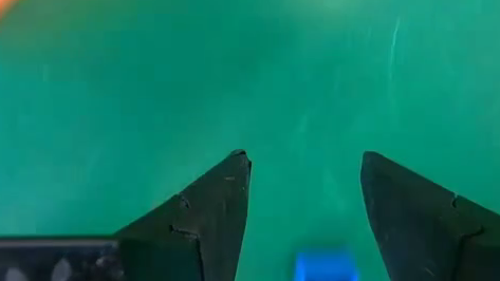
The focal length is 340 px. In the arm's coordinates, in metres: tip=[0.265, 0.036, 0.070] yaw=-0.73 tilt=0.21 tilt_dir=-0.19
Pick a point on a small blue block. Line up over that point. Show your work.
Small blue block: at (326, 269)
Spot straight below the gripper: (268, 107)
Error right in the image ≈ 0.037 m
Error up in the image ≈ -0.107 m
Image right, in the arm's axes = (cos(yaw), sin(yaw)) = (cos(-0.73), sin(-0.73)) = (0.745, -0.667)
Image up, in the arm's axes = (-sin(yaw), cos(yaw)) = (0.667, 0.745)
Move = error right × image right + error up × image up = 0.037 × (0.745, -0.667) + (-0.107) × (0.667, 0.745) = (-0.044, -0.104) m
New position = tip + move = (0.265, 0.036) + (-0.044, -0.104) = (0.221, -0.068) m
Distance to move = √((-0.044)² + (-0.104)²) = 0.113 m
Lined up to begin with (within 0.02 m)? 0.113 ≥ 0.02, so no
